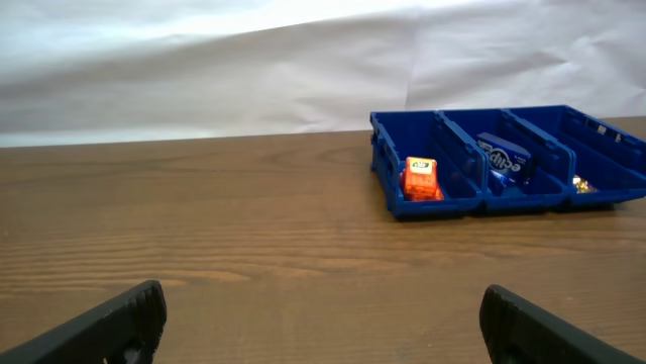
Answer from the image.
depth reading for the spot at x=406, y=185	38.8 cm
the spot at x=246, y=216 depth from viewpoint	40.6 cm
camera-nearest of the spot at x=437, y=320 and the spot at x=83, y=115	the spot at x=437, y=320
